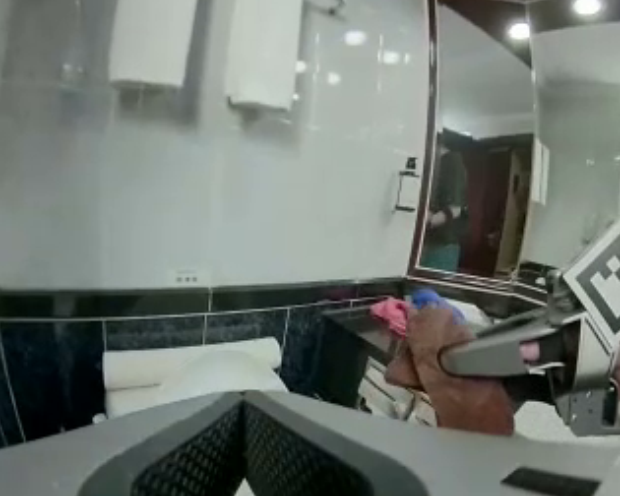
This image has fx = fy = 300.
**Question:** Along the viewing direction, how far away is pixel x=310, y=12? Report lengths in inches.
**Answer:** Estimated at 25.5in.

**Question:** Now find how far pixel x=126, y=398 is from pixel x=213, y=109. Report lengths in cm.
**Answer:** Roughly 63.8cm.

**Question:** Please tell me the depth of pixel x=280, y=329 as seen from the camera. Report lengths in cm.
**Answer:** 78.9cm, roughly.

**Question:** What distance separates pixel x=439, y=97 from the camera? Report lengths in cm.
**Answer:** Looks like 97.0cm.

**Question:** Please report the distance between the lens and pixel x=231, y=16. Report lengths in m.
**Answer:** Roughly 0.536m.

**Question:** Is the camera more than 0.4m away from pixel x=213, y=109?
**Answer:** yes

